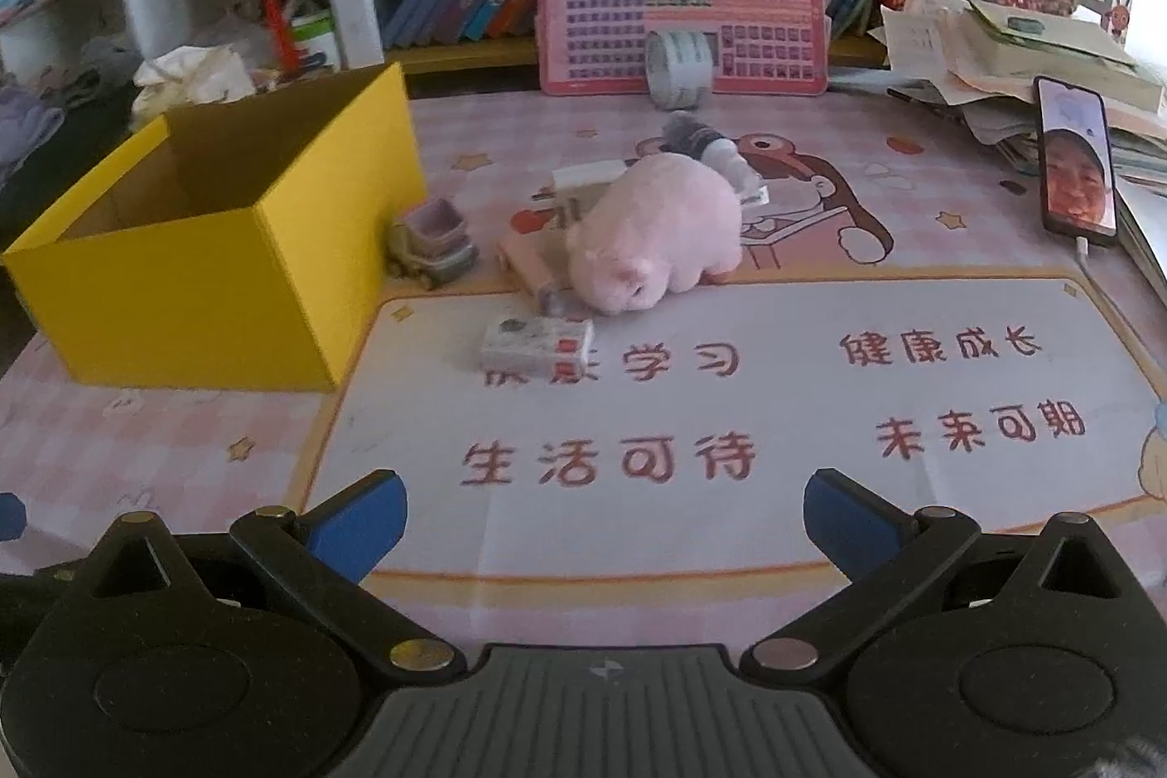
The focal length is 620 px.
With respect to the yellow cardboard box at (x=219, y=253), the pink round plush is positioned to the right in the frame.
Answer: to be horizontally centred in the photo, the phone moves left.
toward the yellow cardboard box at (x=219, y=253), the camera-relative depth direction for the phone: closer
